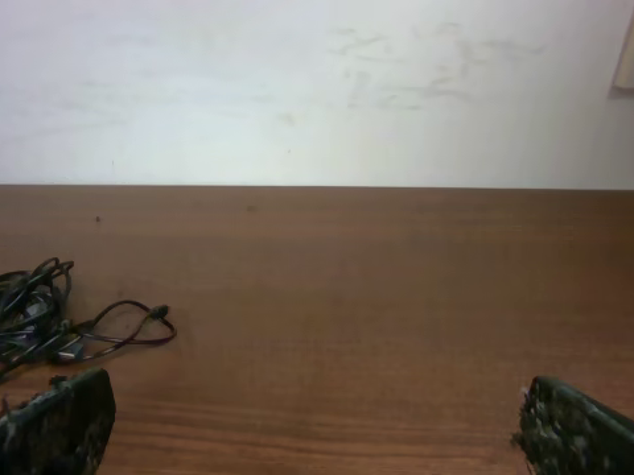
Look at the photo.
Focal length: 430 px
Question: How far is the surface at 134,128 from where the picture was taken?
Answer: The camera is 0.606 m from the surface at 134,128.

Question: Okay, the surface at 264,156 versus the surface at 490,27: which one's closer to the camera?
Answer: The surface at 490,27 is in front.

Question: I'd like the distance from the camera to the surface at 136,205.
Answer: Roughly 0.578 m.

Question: From this vantage point, how far off is the surface at 58,45?
Answer: Its depth is about 0.558 m.

